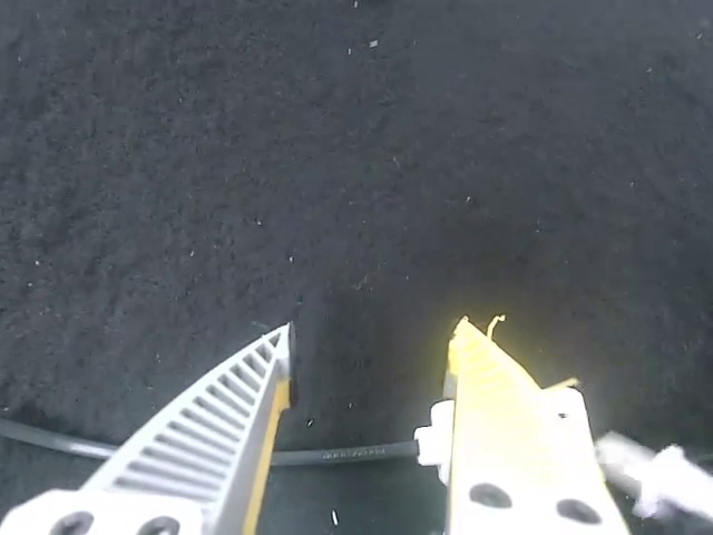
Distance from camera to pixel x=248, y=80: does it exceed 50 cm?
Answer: No.
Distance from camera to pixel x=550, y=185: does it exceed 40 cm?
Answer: No.
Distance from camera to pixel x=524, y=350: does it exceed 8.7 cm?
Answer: Yes.
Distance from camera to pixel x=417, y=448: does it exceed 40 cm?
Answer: No.
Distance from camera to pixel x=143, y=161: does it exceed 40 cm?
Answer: No.
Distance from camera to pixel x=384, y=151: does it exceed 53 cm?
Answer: No.
